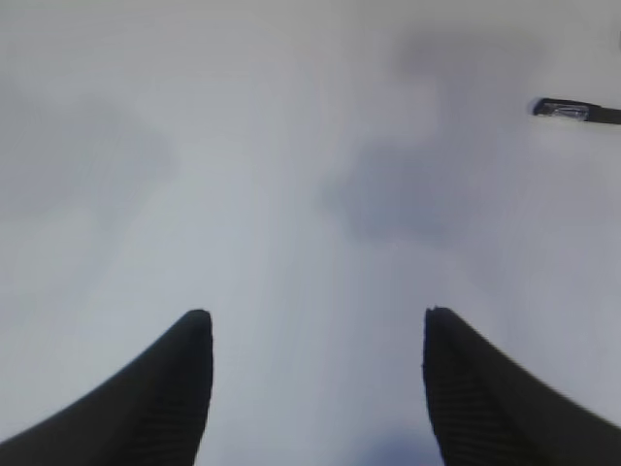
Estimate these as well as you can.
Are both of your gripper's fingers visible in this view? Yes, both dark fingers can be seen.
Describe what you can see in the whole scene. Your two dark gripper fingers reach in from the bottom left and bottom right over a smooth, pale surface with soft bluish-grey shadows. A slim black object with a shiny patch near its end is cut off by the right edge, and a bit of something dark shows at the top right corner. The rest of the surface looks empty.
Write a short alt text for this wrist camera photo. Two dark gripper fingers over a pale, mostly empty surface with a slim black object near the edge.
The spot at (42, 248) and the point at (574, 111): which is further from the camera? The point at (574, 111).
